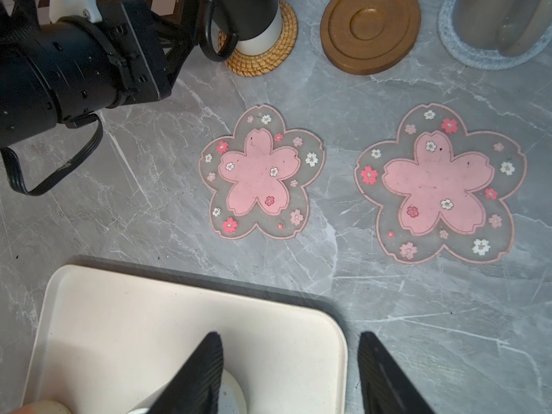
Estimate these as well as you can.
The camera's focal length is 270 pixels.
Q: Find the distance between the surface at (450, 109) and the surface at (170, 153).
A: About 33.1 cm.
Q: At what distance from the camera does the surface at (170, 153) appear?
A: The camera is 35.5 cm from the surface at (170, 153).
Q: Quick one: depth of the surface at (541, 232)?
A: 22.9 cm from the camera.
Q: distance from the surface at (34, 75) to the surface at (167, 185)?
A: Approximately 19.3 cm.
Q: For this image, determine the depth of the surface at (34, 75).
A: It's about 16.3 cm away.
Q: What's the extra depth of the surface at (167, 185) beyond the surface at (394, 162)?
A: Around 8.0 cm deeper.
